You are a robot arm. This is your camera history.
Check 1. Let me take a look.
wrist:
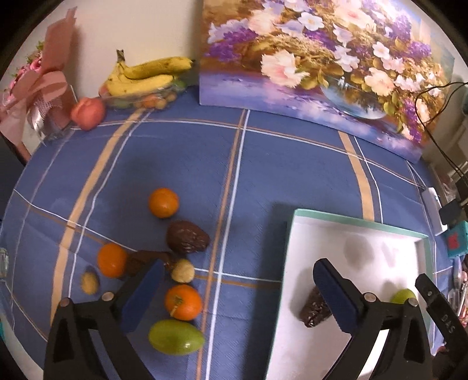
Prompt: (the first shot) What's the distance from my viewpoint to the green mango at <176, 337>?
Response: 11.9 centimeters.

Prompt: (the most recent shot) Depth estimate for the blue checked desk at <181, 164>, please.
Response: 23.9 centimeters.

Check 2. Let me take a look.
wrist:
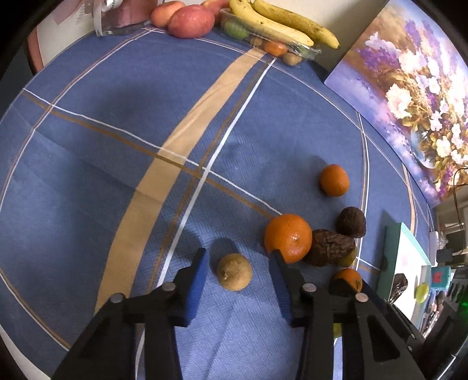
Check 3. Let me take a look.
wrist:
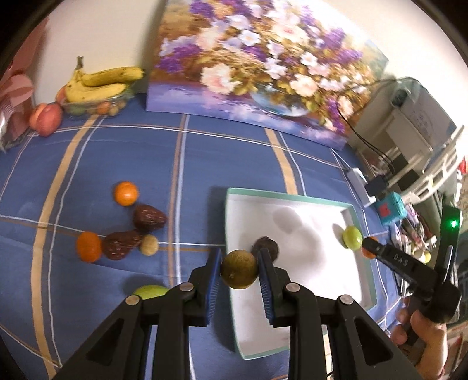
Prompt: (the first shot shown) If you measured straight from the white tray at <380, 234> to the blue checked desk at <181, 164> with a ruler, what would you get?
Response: 30.8 centimeters.

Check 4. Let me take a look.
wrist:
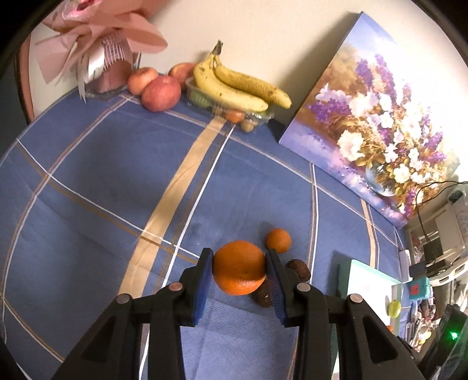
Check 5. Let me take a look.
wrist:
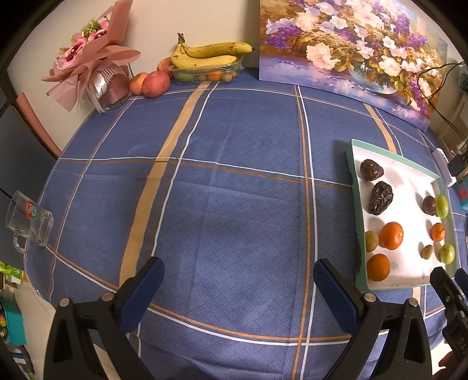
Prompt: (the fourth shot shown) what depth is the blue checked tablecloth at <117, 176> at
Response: 20.5 centimeters.

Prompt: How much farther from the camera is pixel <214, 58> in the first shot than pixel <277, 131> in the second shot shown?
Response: 6.1 centimeters.

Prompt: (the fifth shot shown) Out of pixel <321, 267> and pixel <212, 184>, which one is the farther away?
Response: Pixel <212, 184>.

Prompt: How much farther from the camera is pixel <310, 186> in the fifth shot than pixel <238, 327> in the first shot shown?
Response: 8.3 centimeters.

